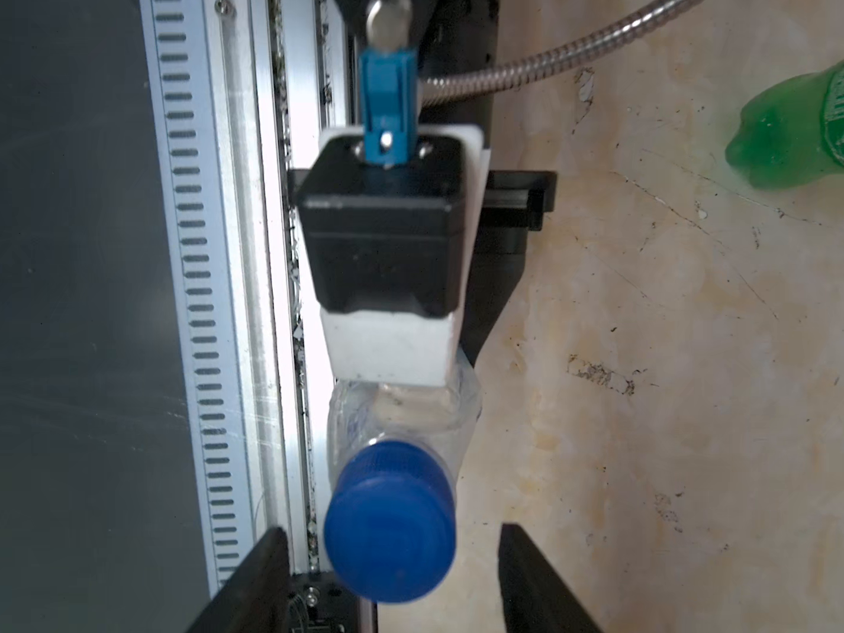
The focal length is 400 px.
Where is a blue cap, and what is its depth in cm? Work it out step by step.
Location: (388, 525)
Opposite edges: (389, 441), (389, 602)
Span in the image = 602 - 441 = 161 px
Real span ≈ 3.7 cm
Distance from the camera = focal length × real span / span in the image = 400 × 3.7 / 161 = 9.2 cm
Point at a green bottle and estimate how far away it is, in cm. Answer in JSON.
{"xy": [795, 138], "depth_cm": 23.0}
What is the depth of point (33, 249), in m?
0.280
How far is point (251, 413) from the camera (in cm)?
30.2
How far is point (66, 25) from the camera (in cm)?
25.8
